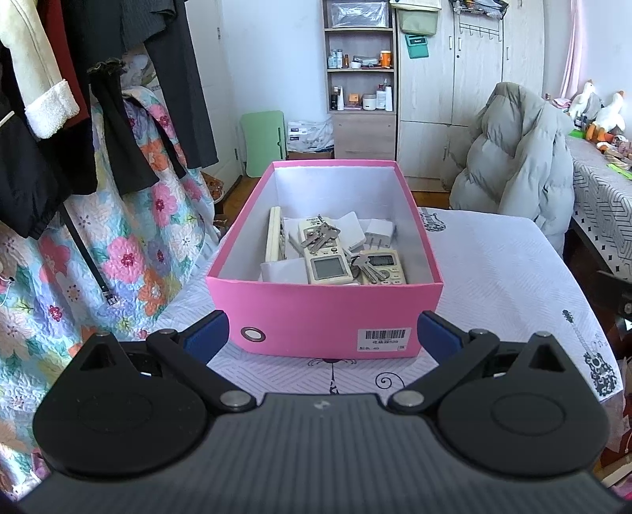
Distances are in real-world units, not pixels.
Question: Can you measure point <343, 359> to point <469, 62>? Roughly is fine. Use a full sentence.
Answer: The distance from point <343, 359> to point <469, 62> is 2017mm.

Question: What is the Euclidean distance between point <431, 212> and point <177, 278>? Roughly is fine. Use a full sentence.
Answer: The distance from point <431, 212> to point <177, 278> is 948mm.

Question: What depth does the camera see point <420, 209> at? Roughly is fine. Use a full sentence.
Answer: From the lens, point <420, 209> is about 523mm away.

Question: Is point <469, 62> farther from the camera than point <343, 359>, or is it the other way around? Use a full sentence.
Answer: Of the two, point <469, 62> and point <343, 359>, the farther is point <469, 62>.

